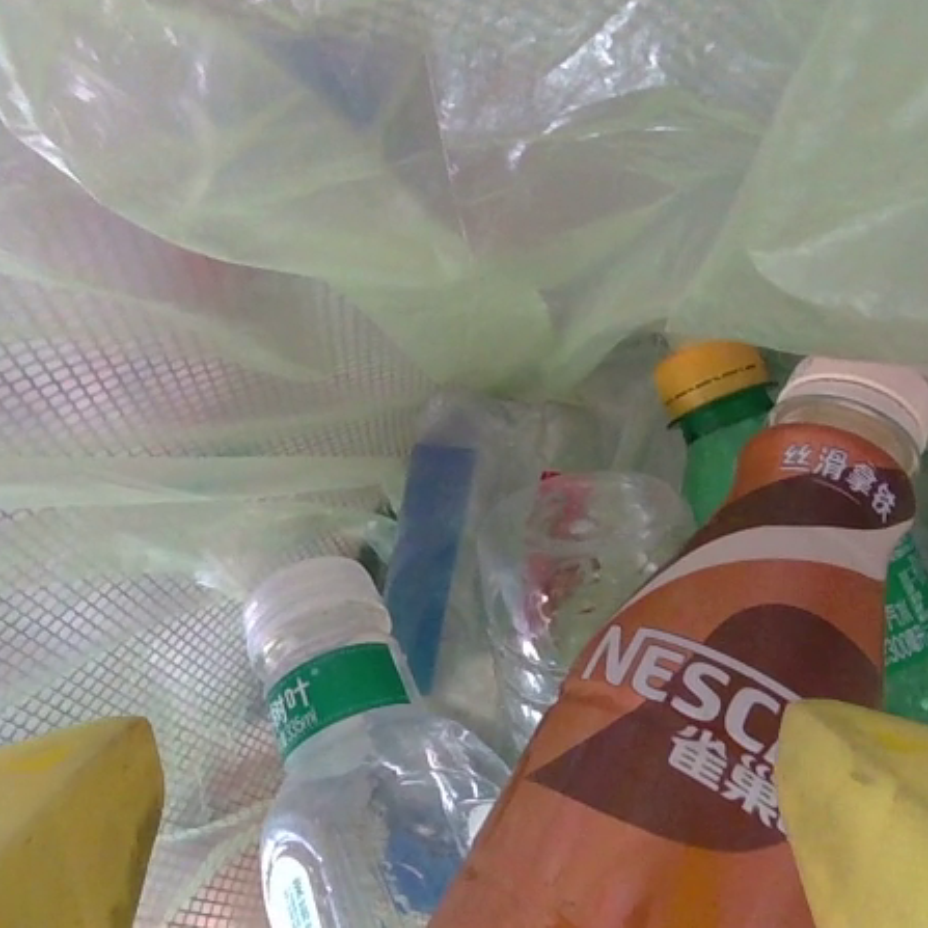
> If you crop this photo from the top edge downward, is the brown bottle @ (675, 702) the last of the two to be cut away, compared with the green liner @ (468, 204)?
yes
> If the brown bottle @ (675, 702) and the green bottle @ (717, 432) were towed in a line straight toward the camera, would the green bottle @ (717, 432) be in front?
no
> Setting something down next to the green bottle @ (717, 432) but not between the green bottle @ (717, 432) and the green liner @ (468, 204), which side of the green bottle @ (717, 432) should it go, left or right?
right
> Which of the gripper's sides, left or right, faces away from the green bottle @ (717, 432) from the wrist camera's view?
left
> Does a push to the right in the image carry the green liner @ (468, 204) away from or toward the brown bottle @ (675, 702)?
toward
